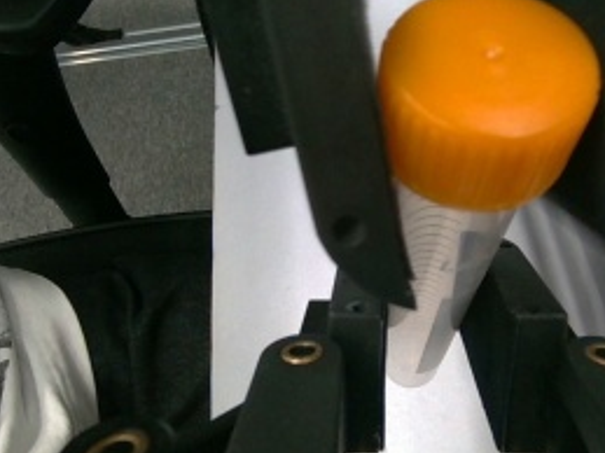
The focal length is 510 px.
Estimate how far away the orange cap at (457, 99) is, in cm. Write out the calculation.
Physical size: about 1.7 cm
Edge pixels: (381, 99), (596, 99)
Size in pixels = 596 - 381 = 215 px
Depth = focal length * physical size / size in pixels = 510 * 1.7 / 215 = 4.0 cm
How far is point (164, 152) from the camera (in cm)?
107.0
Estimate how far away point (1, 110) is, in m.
0.363
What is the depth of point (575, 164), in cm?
6.3
